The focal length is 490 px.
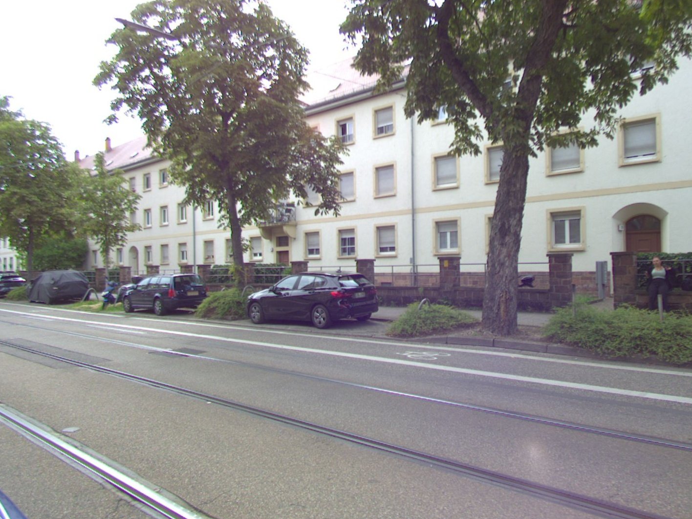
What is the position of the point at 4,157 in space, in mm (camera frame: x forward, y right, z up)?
(29370, -19361, 5655)

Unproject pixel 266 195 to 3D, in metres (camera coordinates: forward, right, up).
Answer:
(16.80, -2.67, 2.11)

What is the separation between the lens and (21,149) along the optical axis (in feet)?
96.9

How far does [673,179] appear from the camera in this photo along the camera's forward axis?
16069 mm

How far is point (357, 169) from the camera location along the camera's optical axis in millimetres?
25985

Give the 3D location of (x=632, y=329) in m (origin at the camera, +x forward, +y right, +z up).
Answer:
(7.75, 4.76, -1.12)

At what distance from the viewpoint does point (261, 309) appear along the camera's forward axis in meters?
13.9

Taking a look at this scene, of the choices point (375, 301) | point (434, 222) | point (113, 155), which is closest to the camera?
point (375, 301)

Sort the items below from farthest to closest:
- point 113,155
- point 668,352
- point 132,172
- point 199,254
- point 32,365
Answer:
point 113,155 → point 132,172 → point 199,254 → point 32,365 → point 668,352

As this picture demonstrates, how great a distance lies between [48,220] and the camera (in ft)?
96.4

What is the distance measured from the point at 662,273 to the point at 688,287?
0.60 m

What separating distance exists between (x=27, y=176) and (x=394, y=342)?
27518 mm

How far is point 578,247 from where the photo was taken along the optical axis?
1845cm

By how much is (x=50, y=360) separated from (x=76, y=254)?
148ft

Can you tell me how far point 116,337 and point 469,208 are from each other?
14.9 meters

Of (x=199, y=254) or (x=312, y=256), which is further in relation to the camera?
(x=199, y=254)

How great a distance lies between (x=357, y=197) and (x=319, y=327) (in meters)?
14.4

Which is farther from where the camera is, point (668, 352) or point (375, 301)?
point (375, 301)

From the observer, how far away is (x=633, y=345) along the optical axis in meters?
7.46

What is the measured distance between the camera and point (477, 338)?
9.82 metres

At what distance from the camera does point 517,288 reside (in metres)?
9.57

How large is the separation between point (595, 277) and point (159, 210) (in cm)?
3368

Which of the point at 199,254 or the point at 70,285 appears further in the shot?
the point at 199,254
